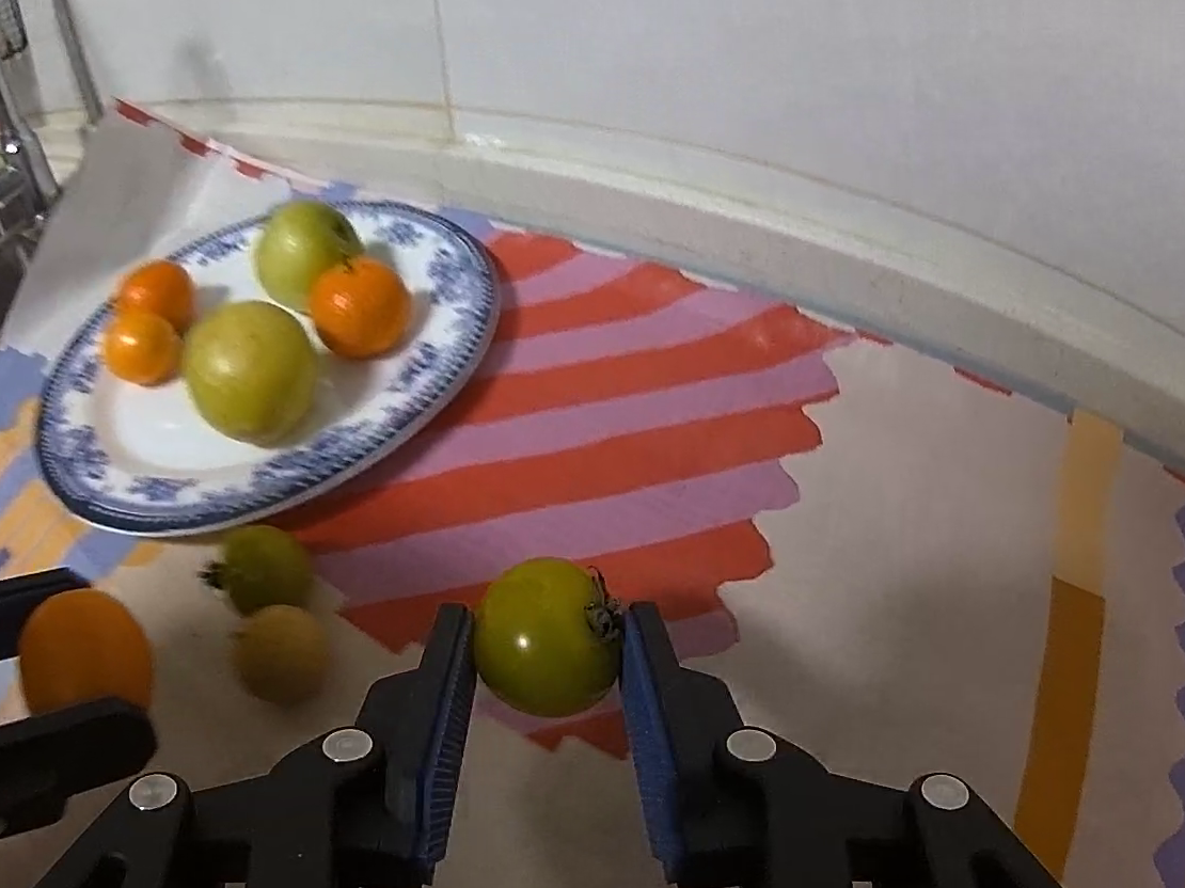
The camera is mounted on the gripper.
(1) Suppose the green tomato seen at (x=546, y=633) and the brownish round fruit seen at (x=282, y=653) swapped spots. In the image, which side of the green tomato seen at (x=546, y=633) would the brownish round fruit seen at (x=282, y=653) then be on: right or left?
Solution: Right
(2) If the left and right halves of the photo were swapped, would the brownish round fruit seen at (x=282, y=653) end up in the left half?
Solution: No
